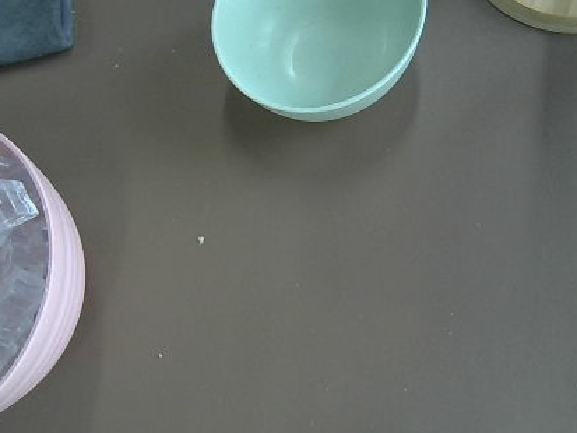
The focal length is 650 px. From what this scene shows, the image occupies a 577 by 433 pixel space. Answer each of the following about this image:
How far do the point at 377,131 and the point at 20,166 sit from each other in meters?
0.227

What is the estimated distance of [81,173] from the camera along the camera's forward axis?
0.484 meters

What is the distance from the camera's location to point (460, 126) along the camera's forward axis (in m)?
0.423

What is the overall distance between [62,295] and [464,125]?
0.271 meters

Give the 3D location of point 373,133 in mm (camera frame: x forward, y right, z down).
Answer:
(436, 57, -56)

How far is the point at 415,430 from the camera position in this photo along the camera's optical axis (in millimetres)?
378

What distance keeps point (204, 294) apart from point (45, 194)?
4.74 inches

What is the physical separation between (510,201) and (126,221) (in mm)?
262

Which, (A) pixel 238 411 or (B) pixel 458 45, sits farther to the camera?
(B) pixel 458 45

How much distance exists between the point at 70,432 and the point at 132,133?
0.704 ft

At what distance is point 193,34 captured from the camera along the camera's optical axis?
49.3 centimetres

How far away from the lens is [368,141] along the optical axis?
436 millimetres

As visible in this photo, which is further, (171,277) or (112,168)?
(112,168)

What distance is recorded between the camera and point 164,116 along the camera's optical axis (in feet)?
1.573

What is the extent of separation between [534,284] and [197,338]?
217mm

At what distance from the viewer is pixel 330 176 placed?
17.14 inches

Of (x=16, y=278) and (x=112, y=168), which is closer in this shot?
(x=16, y=278)

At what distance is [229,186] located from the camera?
0.451 metres

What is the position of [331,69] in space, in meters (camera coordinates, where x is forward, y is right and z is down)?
(0.445, 0.030, -0.100)

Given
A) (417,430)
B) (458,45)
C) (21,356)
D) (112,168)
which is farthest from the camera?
(112,168)

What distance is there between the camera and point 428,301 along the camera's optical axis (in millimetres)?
397

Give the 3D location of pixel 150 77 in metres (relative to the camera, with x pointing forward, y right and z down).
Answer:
(0.492, -0.103, -0.103)

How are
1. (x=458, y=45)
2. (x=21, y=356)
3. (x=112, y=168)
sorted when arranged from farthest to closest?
(x=112, y=168), (x=458, y=45), (x=21, y=356)
